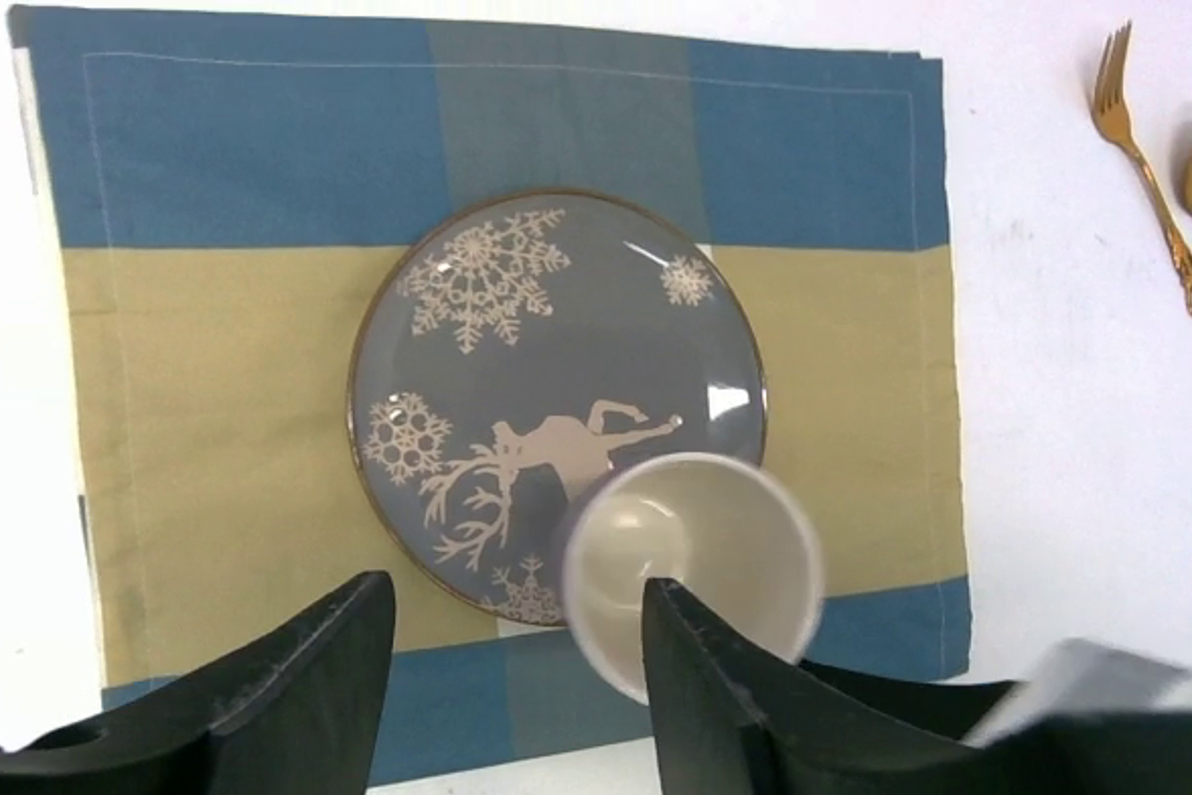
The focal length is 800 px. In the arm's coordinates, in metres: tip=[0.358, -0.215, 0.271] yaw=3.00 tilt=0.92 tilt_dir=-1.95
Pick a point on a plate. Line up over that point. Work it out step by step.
Plate: pixel (552, 343)
Going straight down, the gripper lands at: (385, 536)
Error right in the picture ≈ 0.080 m
Error up in the picture ≈ 0.096 m
Picture right, in the arm's axes = (cos(yaw), sin(yaw)) = (cos(3.00), sin(3.00)) = (-0.990, 0.141)
Picture up, in the arm's axes = (-sin(yaw), cos(yaw)) = (-0.141, -0.990)
Move = error right * picture right + error up * picture up = 0.080 * (-0.990, 0.141) + 0.096 * (-0.141, -0.990) = (-0.093, -0.084) m
Goal = tip + move = (0.358, -0.215) + (-0.093, -0.084) = (0.265, -0.299) m
Distance to move = sqrt((-0.093)^2 + (-0.084)^2) = 0.125 m
Lined up to begin with (within 0.02 m)? 0.125 >= 0.02, so no
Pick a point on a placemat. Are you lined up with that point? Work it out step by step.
Placemat: pixel (246, 167)
Going straight down, the gripper lands at: (385, 536)
Error right in the picture ≈ -0.066 m
Error up in the picture ≈ 0.169 m
Picture right, in the arm's axes = (cos(yaw), sin(yaw)) = (cos(3.00), sin(3.00)) = (-0.990, 0.141)
Picture up, in the arm's axes = (-sin(yaw), cos(yaw)) = (-0.141, -0.990)
Move = error right * picture right + error up * picture up = -0.066 * (-0.990, 0.141) + 0.169 * (-0.141, -0.990) = (0.042, -0.177) m
Goal = tip + move = (0.358, -0.215) + (0.042, -0.177) = (0.400, -0.392) m
Distance to move = sqrt(0.042^2 + (-0.177)^2) = 0.182 m
Lined up (within 0.02 m)? 0.182 >= 0.02, so no
